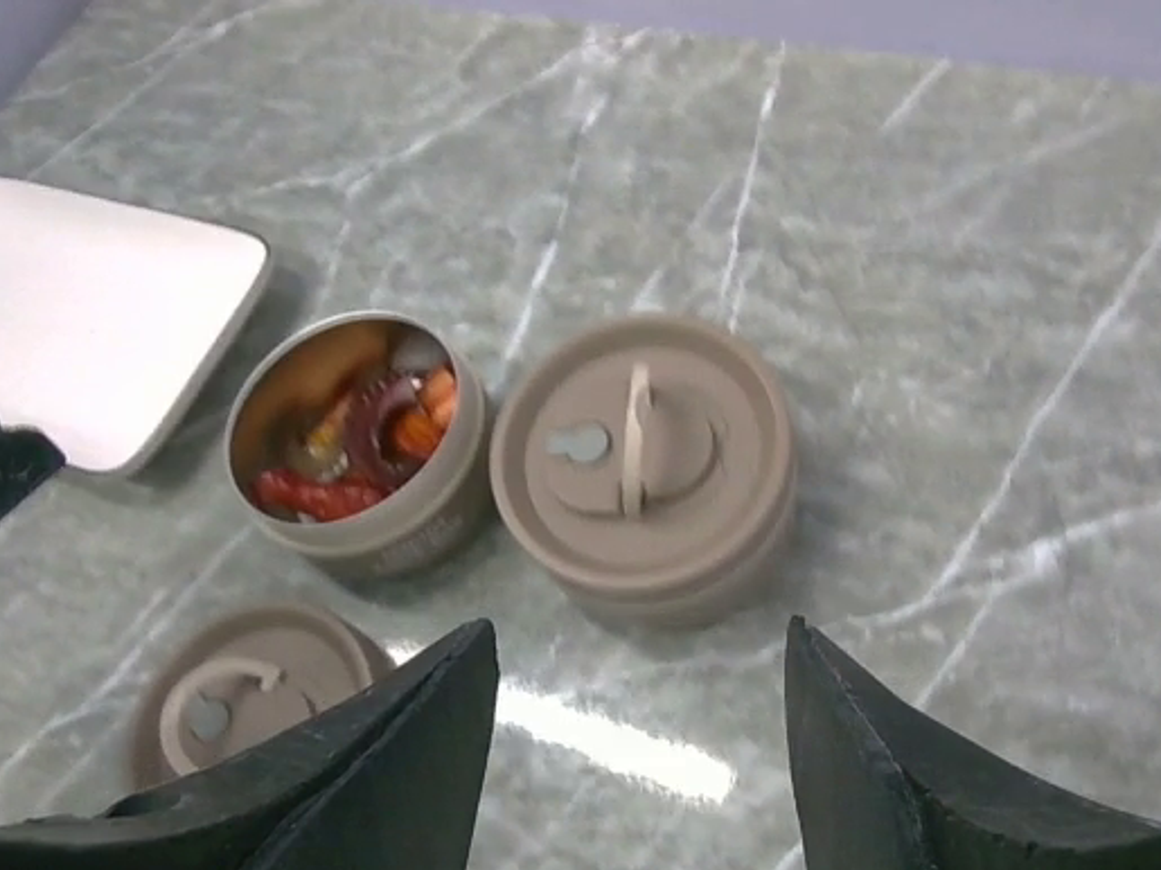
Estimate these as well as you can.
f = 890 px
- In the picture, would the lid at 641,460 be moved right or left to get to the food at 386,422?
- left
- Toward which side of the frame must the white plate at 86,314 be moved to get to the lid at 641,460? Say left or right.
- right
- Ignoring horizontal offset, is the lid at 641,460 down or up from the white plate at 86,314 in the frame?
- down
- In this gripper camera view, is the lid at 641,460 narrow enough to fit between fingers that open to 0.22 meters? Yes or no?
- yes
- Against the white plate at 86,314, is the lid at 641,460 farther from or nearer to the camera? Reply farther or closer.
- closer
